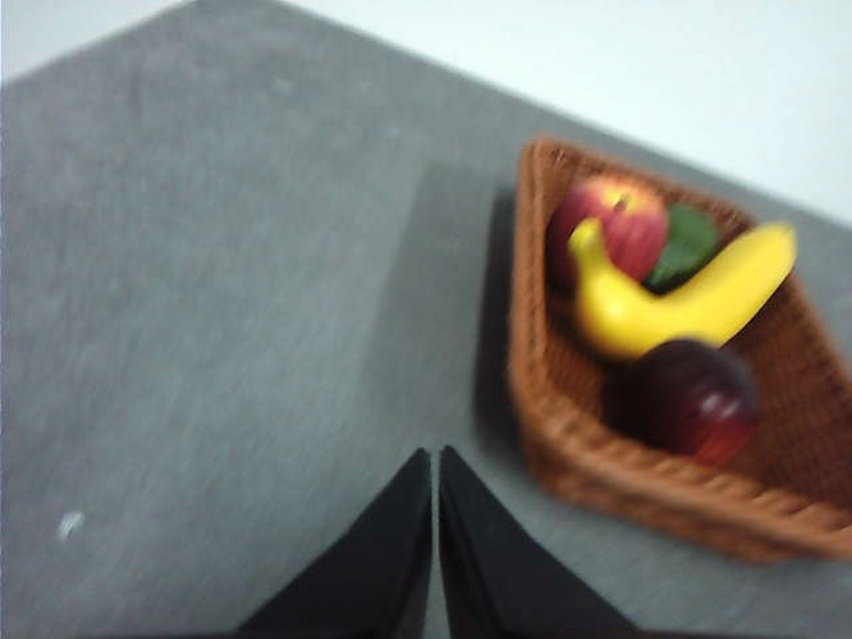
(1) Am I to the right of the banana at (x=679, y=304), meaning I should slide left?
Solution: no
(2) How much higher or lower than the tool line is the basket at (x=627, y=471), as seen by the wrist camera?
Solution: down by 0.058 m
(3) how much left or right till im lined up with the basket at (x=627, y=471)
Solution: right by 0.069 m
(4) Along the gripper's forward direction, how far do the fingertips have left to the banana at (x=679, y=304)?
Solution: approximately 0.214 m
